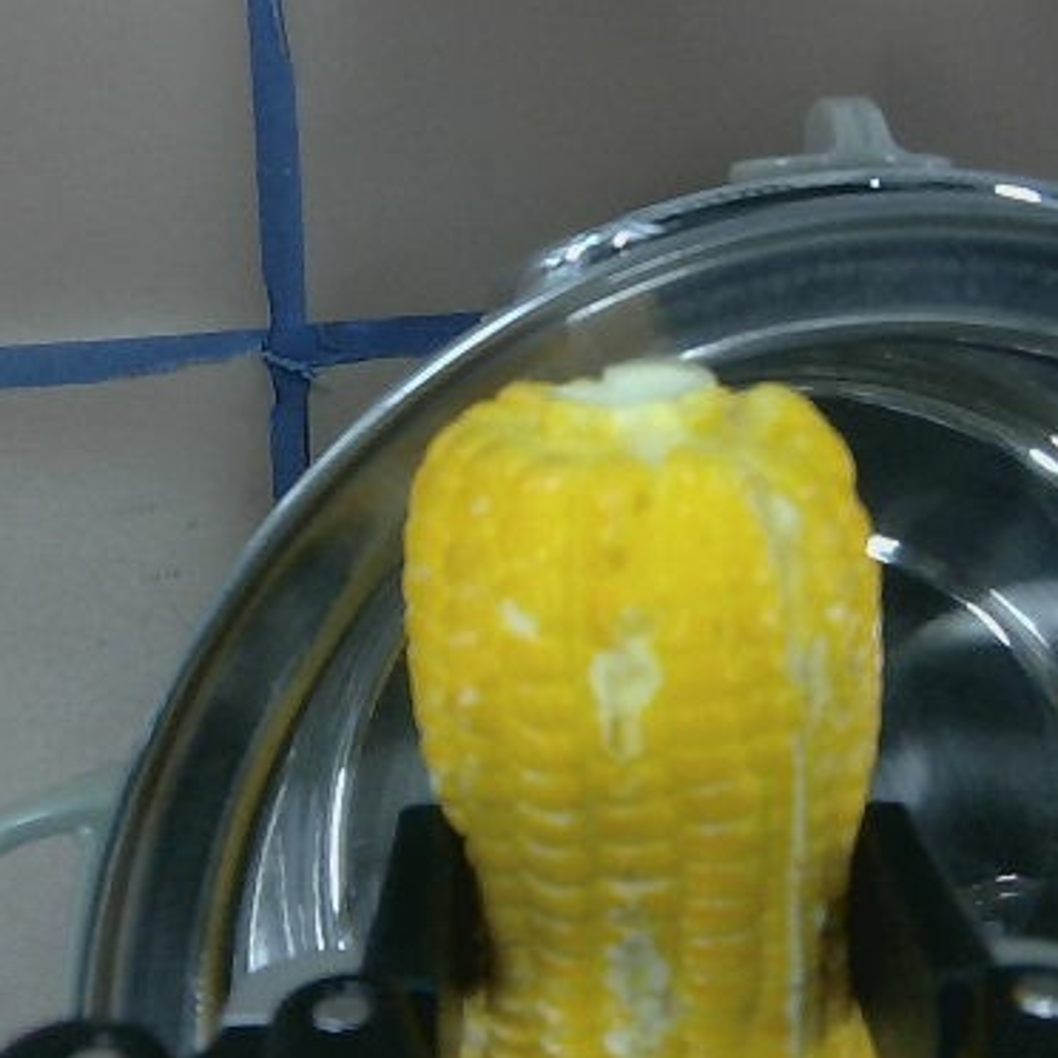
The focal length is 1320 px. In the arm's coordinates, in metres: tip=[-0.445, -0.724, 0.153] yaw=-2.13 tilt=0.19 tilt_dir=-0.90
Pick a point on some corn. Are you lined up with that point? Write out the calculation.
Corn: at (638, 575)
Going straight down, the gripper lands at: (650, 882)
Offset right in the picture: about -0.003 m
Offset up in the picture: about 0.038 m
Picture right, in the arm's axes = (cos(yaw), sin(yaw)) = (cos(-2.13), sin(-2.13)) = (-0.531, -0.848)
Picture up, in the arm's axes = (-sin(yaw), cos(yaw)) = (0.848, -0.531)
Move = offset right * picture right + offset up * picture up = -0.003 * (-0.531, -0.848) + 0.038 * (0.848, -0.531) = (0.034, -0.018) m
New position = tip + move = (-0.445, -0.724) + (0.034, -0.018) = (-0.411, -0.742) m
Length of the move = sqrt(0.034^2 + (-0.018)^2) = 0.038 m
Lined up (within 0.02 m)? 0.038 >= 0.02, so no
